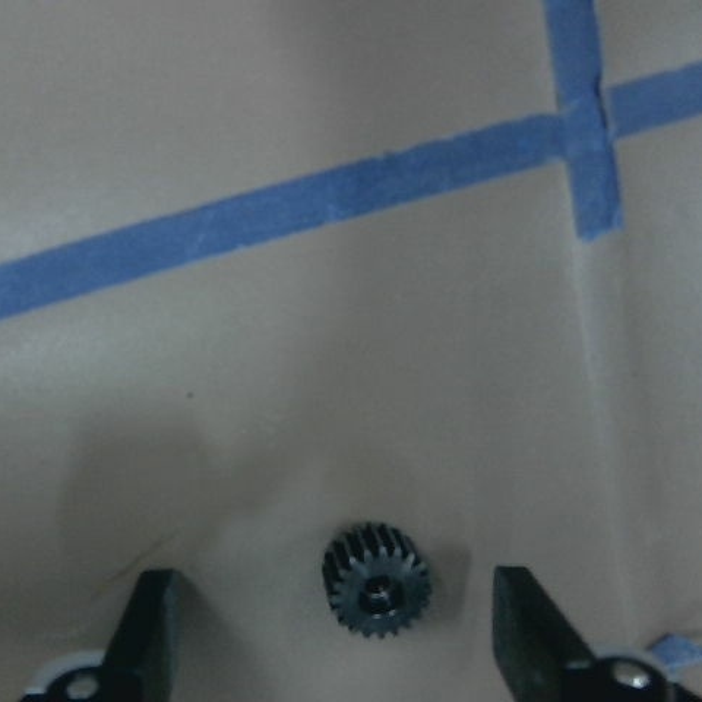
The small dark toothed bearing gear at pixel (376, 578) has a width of 2.1cm.
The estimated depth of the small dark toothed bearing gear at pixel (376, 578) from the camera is 14.3cm.
